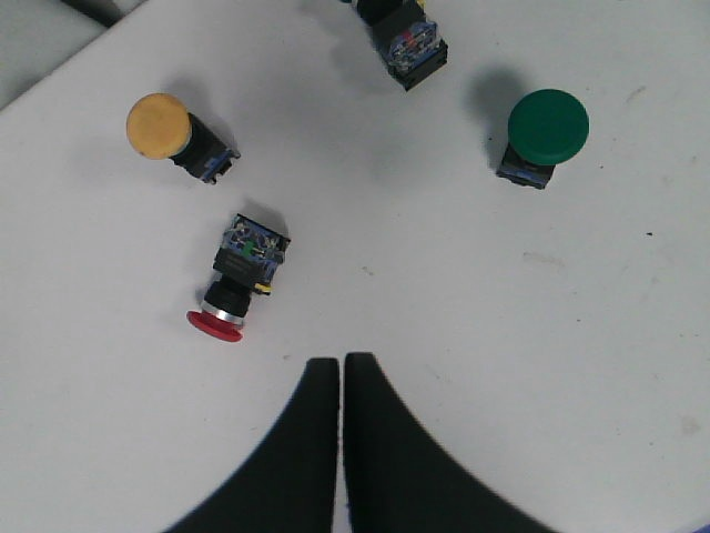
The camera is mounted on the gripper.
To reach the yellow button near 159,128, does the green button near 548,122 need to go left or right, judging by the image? left
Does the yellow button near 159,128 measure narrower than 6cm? Yes
